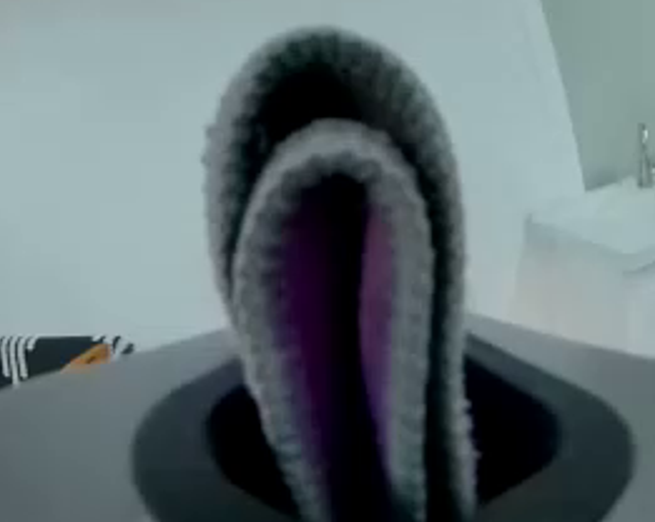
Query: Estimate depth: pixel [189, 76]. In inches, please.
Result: 48.2 in
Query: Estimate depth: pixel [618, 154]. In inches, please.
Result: 46.5 in
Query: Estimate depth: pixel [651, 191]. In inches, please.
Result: 42.9 in
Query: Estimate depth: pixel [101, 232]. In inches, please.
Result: 56.5 in
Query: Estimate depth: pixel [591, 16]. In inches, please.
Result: 42.1 in
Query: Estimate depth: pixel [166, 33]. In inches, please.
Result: 46.7 in
